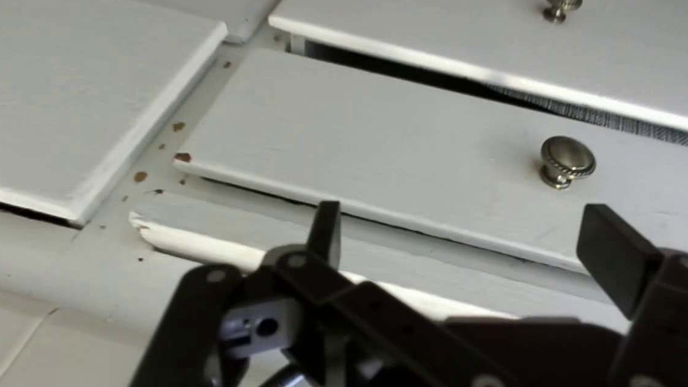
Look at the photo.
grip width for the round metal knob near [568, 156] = 28 mm.
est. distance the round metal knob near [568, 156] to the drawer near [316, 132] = 140 mm.
